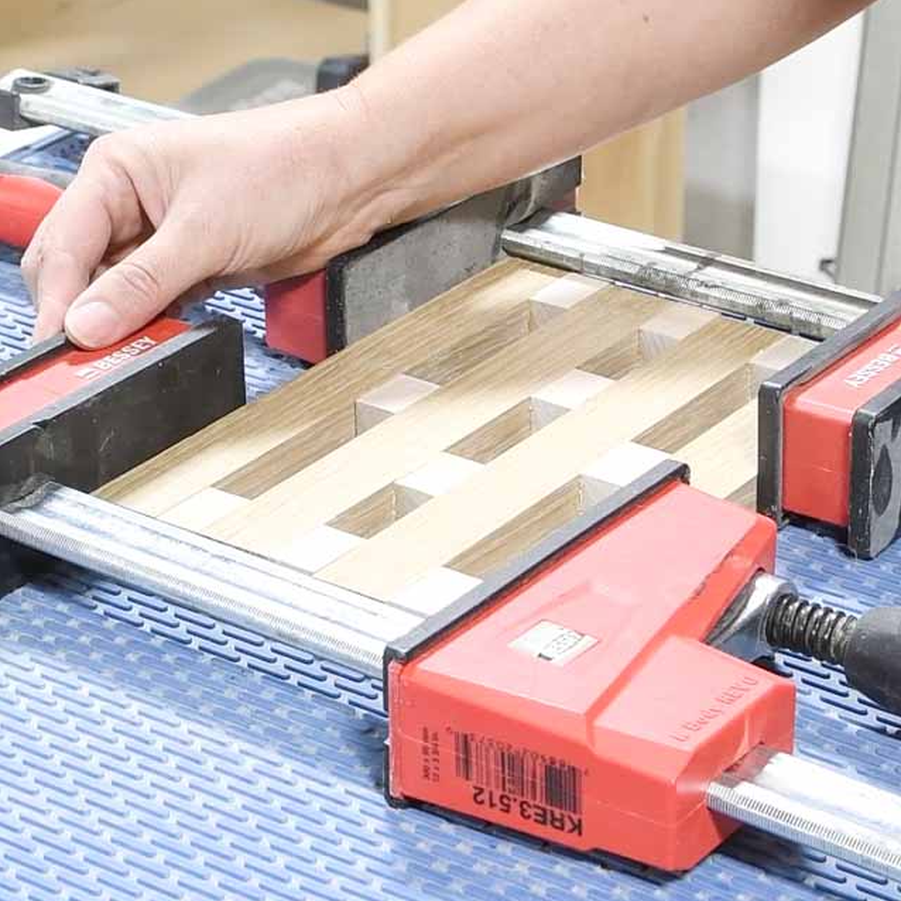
### The metal rail located at [740, 791]: more than 20 inches from the lens or not?
Yep

### I need to know: is the black clamp jaw pad located at [21, 452] over 83 inches from the camera?
Nope

### Please compute the straight-line distance between the black clamp jaw pad located at [21, 452] and the light wood strip located at [545, 468]. In inches, please. Roughly is fine.
6

### Answer this for the image: point [156, 880] closer to the camera than the light wood strip located at [545, 468]?
Yep

### Say the depth of point [96, 759]. In inches, please. Roughly is fine.
36

